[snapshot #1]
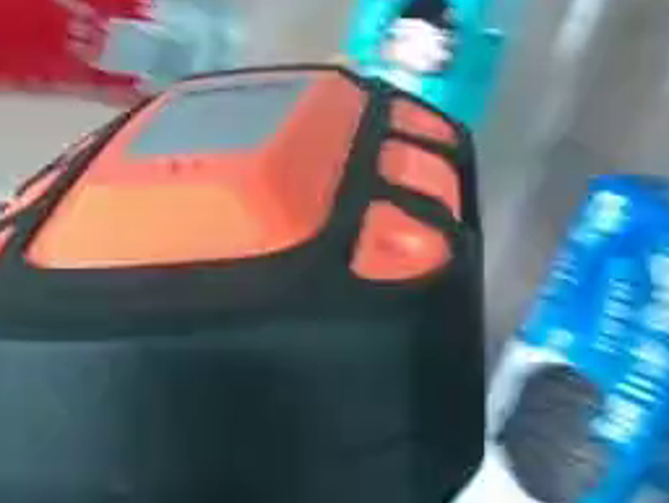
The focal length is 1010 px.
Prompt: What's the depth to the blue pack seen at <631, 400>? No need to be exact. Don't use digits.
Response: Thirteen inches.

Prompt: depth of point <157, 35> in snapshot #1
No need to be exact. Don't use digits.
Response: Thirteen inches.

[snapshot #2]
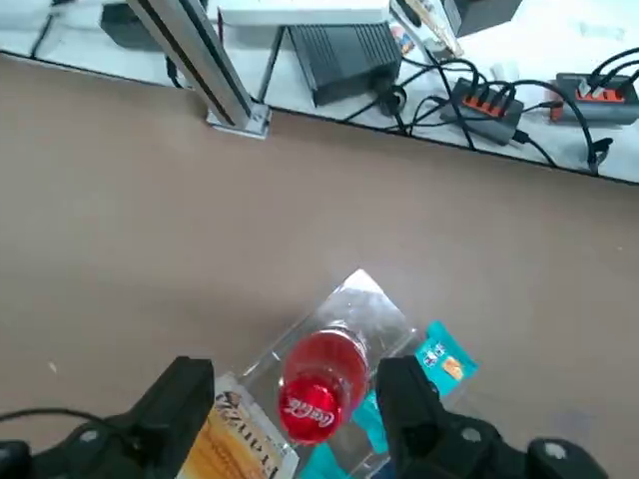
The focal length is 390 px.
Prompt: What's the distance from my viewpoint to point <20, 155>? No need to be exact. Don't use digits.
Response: Twenty-two inches.

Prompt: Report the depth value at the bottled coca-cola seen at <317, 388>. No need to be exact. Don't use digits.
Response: Six inches.

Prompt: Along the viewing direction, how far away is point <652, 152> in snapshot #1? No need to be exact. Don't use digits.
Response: Sixteen inches.

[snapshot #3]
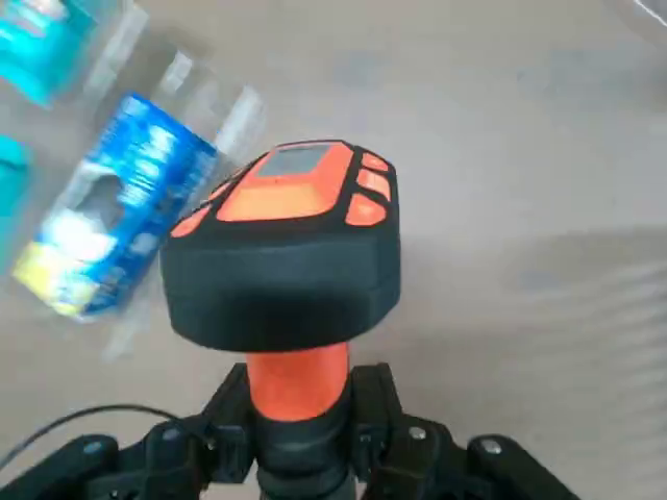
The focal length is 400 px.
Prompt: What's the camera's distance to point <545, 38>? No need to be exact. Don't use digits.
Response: Fourteen inches.

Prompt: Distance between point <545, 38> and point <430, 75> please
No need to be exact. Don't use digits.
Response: Four inches.

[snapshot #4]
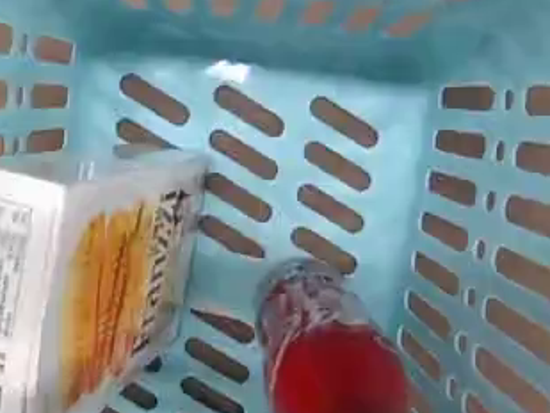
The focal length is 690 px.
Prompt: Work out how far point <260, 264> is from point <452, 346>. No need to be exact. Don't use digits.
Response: Four inches.

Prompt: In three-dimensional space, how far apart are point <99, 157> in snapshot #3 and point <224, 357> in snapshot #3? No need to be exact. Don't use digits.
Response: Eight inches.

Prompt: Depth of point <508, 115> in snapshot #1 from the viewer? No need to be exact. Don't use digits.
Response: Eighteen inches.

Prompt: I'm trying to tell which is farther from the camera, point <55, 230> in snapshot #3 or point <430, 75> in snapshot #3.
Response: Point <430, 75> in snapshot #3.

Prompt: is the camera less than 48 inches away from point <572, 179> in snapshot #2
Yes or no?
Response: Yes.

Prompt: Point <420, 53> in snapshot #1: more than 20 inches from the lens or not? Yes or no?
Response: No.

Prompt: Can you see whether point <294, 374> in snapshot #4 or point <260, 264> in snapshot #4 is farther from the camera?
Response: Point <260, 264> in snapshot #4.

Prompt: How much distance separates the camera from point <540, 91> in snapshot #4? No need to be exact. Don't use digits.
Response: Ten inches.

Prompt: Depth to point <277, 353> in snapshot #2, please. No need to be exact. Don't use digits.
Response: Nineteen inches.

